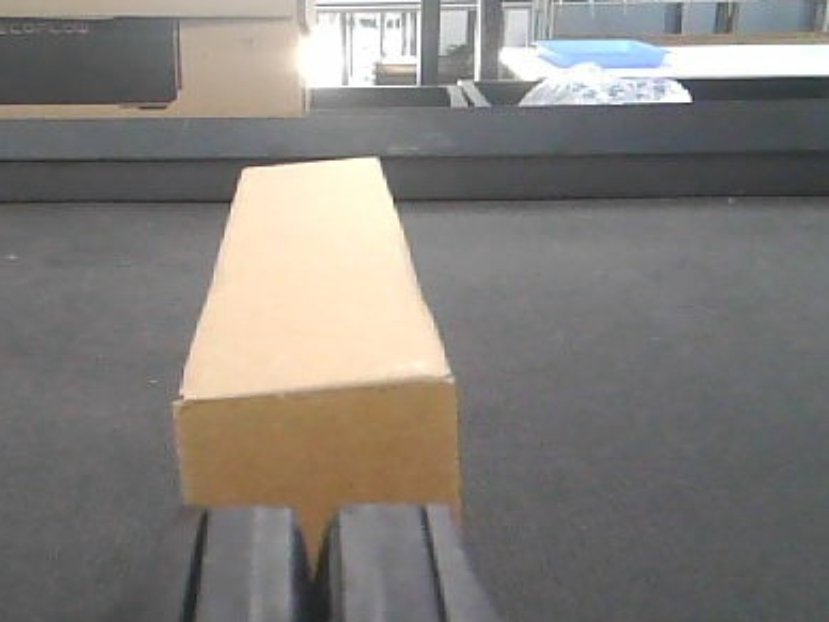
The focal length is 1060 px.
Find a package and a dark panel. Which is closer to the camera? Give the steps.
Package: at (319, 345), depth: about 21.2 cm
Dark panel: at (43, 63), depth: about 95.2 cm
Depths: 21.2 < 95.2
Answer: package
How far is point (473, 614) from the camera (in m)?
0.093
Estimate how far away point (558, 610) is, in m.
0.380
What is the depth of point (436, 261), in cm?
77.2
